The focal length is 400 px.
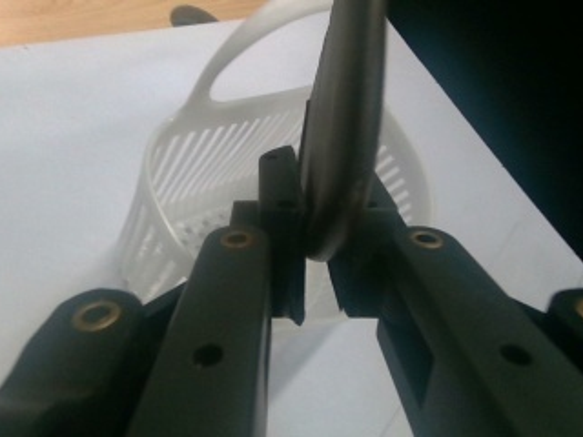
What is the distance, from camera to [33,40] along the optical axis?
0.24 meters

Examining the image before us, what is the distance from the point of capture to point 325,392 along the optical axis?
22.0 centimetres

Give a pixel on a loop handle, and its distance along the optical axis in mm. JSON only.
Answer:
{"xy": [257, 33], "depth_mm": 118}

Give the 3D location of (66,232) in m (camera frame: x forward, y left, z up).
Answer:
(0.188, 0.109, -0.007)

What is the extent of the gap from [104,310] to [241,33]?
89 millimetres

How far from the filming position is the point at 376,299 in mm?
89

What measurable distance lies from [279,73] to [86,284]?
22.3 centimetres

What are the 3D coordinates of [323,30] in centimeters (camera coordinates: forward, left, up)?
(38.8, -3.1, 18.5)

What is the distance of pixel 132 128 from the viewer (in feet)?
0.76

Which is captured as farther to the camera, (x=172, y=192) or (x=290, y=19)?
(x=172, y=192)

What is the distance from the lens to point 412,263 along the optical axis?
7.5cm

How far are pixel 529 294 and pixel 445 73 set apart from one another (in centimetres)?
30.2

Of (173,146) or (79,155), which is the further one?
(79,155)

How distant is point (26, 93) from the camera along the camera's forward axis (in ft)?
0.68

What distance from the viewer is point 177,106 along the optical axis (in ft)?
0.84

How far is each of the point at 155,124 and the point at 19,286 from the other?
119 millimetres

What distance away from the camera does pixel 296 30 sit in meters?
0.36

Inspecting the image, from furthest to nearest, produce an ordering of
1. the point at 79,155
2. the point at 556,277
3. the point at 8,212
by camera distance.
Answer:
the point at 556,277, the point at 79,155, the point at 8,212

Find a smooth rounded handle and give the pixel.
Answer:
[339, 135]
